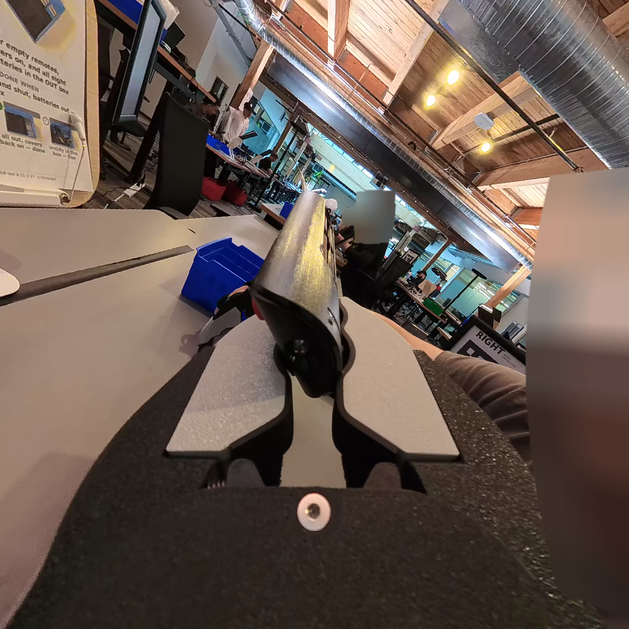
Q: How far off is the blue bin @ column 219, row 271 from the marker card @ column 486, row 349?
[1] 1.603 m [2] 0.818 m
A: [2]
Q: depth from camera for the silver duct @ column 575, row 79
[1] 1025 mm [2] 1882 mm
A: [2]
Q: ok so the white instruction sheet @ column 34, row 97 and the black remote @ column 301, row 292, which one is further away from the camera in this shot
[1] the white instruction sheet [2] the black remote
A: [1]
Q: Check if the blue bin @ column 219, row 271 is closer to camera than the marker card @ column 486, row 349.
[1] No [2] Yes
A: [2]
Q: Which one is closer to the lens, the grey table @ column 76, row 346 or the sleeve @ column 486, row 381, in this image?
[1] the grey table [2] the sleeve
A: [1]
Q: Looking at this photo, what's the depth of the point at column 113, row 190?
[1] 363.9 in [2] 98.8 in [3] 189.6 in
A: [2]
